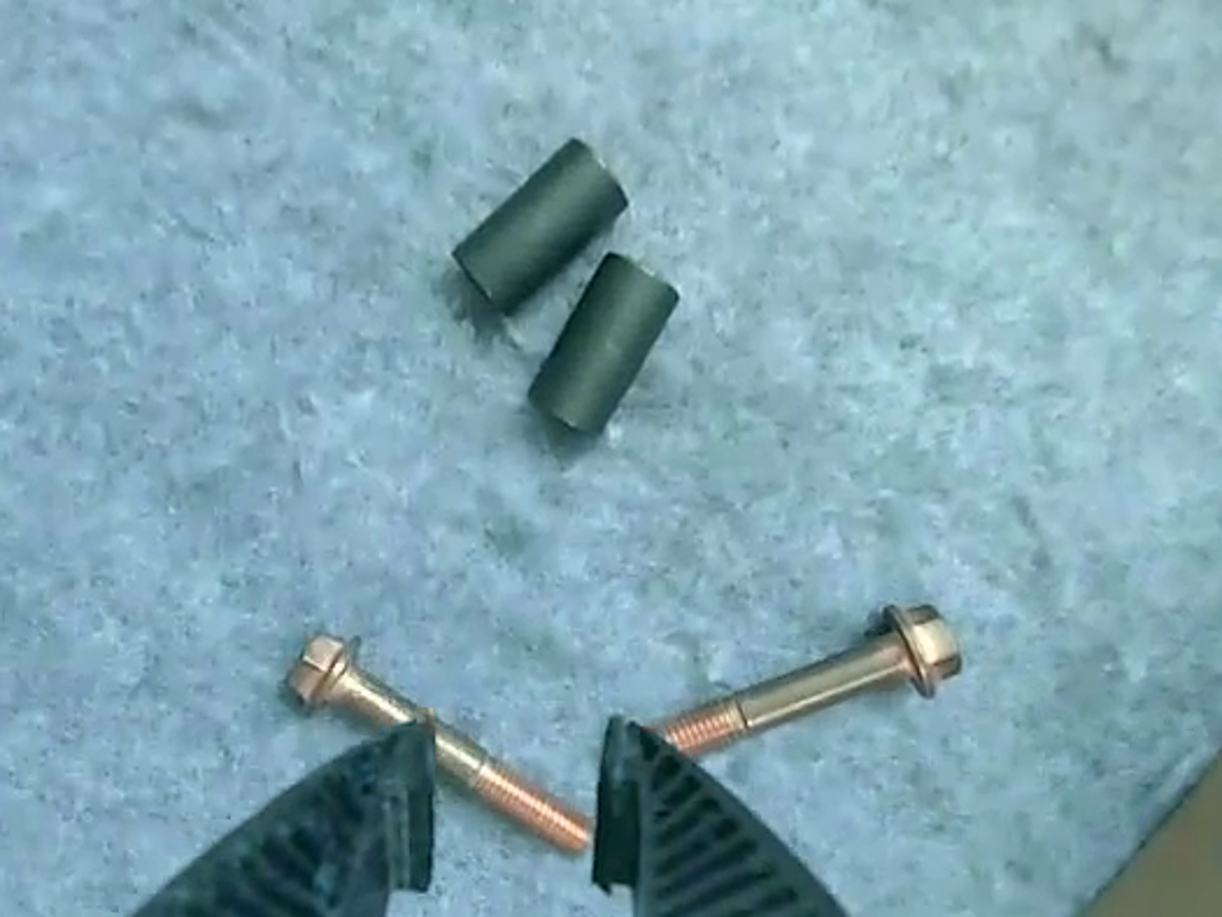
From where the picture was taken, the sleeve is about 20.9 cm away.
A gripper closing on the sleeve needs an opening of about 1.7 cm.
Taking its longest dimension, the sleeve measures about 3.4 cm.
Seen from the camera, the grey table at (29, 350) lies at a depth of 23.3 cm.
